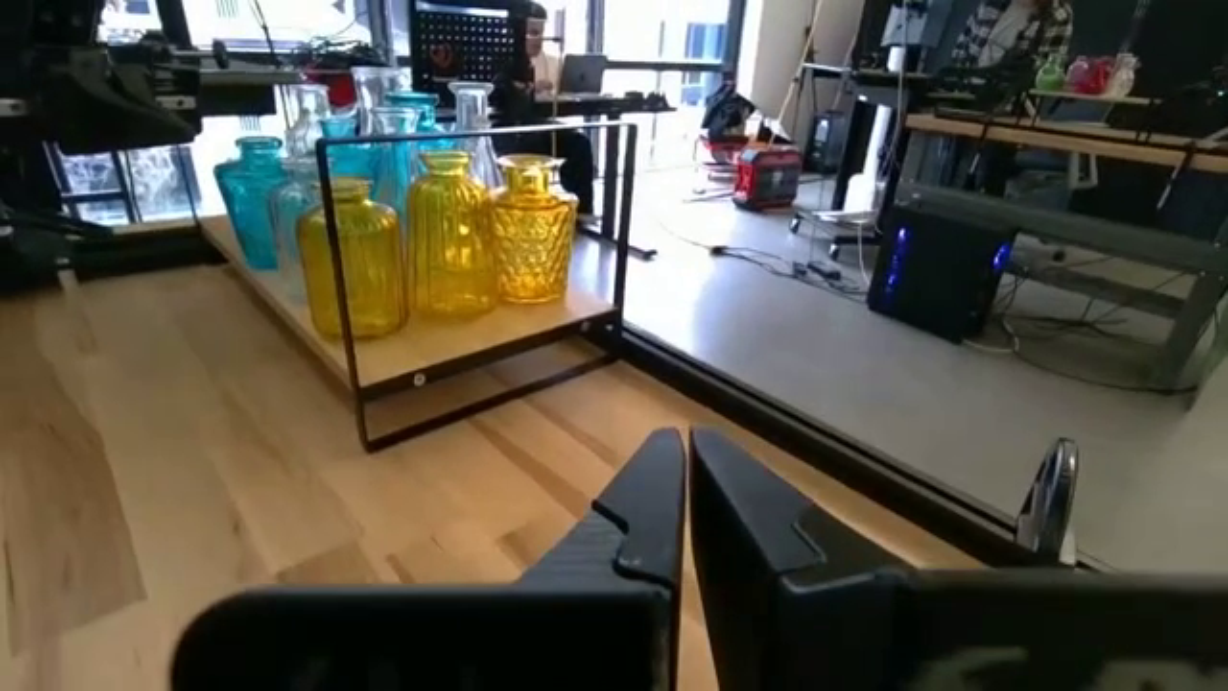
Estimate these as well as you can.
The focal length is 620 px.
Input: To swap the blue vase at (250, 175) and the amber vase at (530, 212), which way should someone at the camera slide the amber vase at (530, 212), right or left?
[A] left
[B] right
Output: [A]
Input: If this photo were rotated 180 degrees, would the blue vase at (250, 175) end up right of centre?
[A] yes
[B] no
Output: [A]
